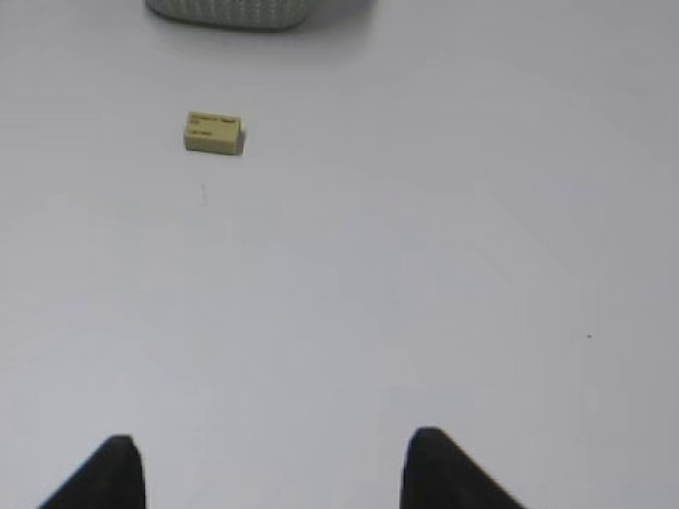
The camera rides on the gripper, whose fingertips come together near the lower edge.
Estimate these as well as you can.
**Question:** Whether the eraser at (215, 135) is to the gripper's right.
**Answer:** No

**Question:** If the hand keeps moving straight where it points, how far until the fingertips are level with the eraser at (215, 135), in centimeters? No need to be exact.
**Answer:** That'd be 34cm.

